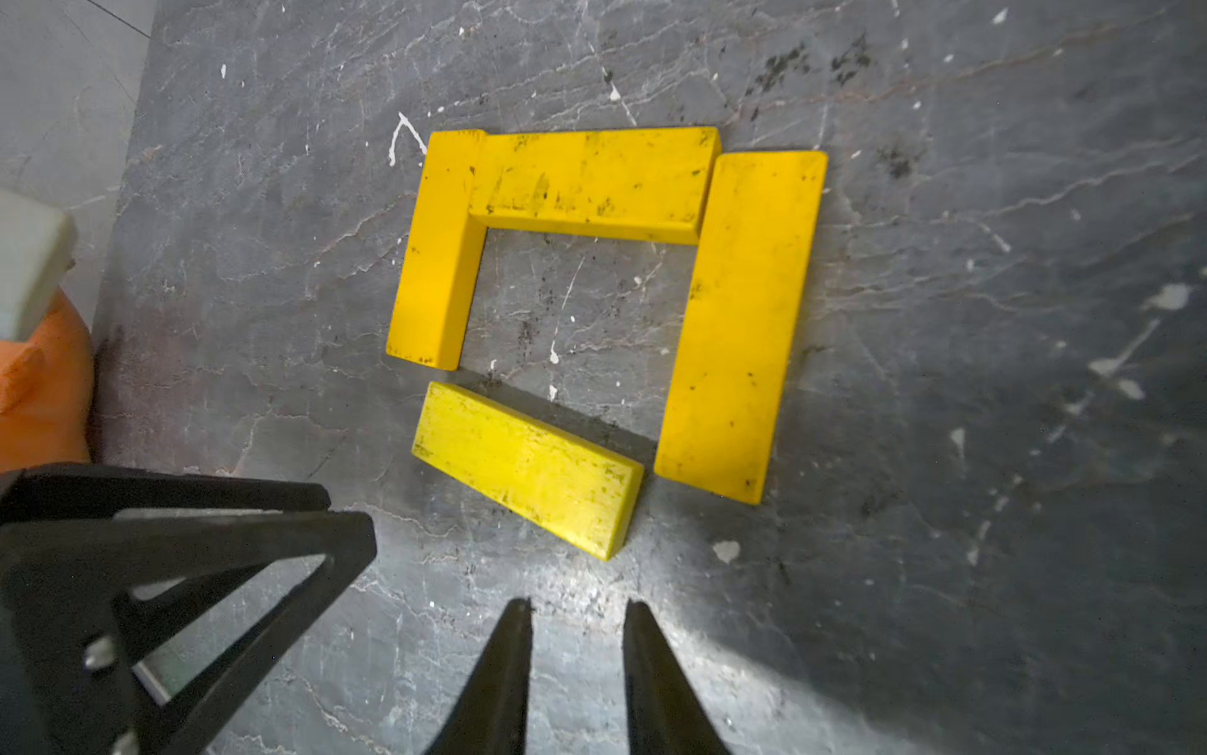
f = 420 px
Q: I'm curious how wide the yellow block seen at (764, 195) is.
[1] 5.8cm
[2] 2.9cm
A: 2
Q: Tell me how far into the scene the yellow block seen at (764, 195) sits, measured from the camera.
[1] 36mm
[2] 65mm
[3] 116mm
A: 3
